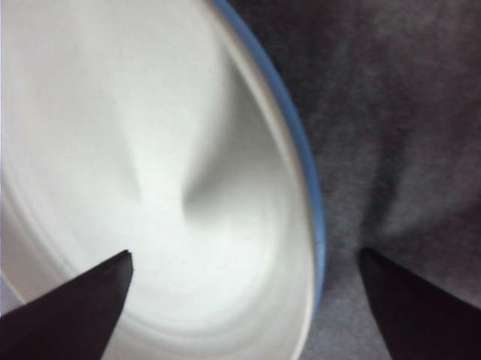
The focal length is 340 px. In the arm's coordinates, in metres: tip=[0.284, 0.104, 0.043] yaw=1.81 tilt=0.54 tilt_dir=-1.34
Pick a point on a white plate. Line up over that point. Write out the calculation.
White plate: pixel (147, 123)
Going straight down, the gripper lands at: (265, 244)
Gap right in the image ~ -0.058 m
Gap up in the image ~ 0.042 m
Image right, in the arm's axes = (cos(yaw), sin(yaw)) = (cos(1.81), sin(1.81)) = (-0.237, 0.972)
Image up, in the arm's axes = (-sin(yaw), cos(yaw)) = (-0.972, -0.237)
Move = gap right * image right + gap up * image up = -0.058 * (-0.237, 0.972) + 0.042 * (-0.972, -0.237) = (-0.027, -0.066) m
New position = tip + move = (0.284, 0.104) + (-0.027, -0.066) = (0.257, 0.038) m
Distance to move = sqrt((-0.027)**2 + (-0.066)**2) = 0.071 m
Lined up already (within 0.02 m)? 0.071 >= 0.02, so no
